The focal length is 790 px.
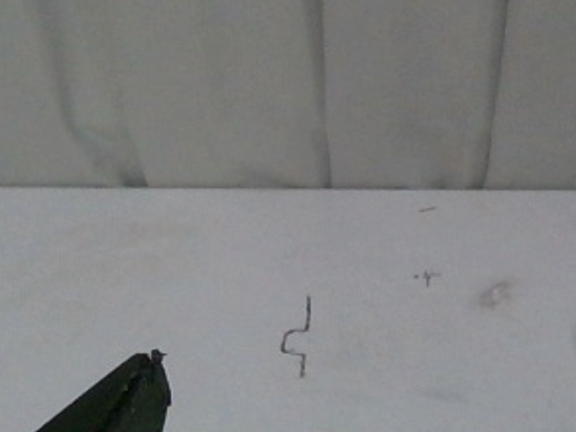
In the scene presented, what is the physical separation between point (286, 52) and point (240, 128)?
7.5 cm

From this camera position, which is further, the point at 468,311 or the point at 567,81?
the point at 567,81

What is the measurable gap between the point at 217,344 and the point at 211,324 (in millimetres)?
18

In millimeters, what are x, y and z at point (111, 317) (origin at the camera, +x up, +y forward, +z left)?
(-63, 513, 109)

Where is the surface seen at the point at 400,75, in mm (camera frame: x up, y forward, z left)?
(97, 536, -78)

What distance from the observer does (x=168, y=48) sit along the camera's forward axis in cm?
53.8

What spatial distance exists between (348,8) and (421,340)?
0.216 meters

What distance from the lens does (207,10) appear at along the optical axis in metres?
0.519

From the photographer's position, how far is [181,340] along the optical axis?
0.488m

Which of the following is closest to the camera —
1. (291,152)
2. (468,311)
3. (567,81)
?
(468,311)

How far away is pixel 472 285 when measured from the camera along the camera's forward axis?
0.507 m

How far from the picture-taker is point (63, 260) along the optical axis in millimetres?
568

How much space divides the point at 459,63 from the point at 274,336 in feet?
0.722

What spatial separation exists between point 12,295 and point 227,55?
0.210 m

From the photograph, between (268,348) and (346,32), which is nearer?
(268,348)

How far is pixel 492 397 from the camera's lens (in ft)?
1.395

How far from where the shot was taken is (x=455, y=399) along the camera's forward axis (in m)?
0.428

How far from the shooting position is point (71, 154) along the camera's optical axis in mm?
611

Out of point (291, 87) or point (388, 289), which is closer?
point (388, 289)

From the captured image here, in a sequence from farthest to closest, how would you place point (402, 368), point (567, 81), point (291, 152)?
1. point (291, 152)
2. point (567, 81)
3. point (402, 368)

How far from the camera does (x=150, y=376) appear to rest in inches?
3.93

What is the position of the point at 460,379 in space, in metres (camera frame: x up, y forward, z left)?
(-0.093, 0.439, -0.098)

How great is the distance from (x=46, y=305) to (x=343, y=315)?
19.0cm
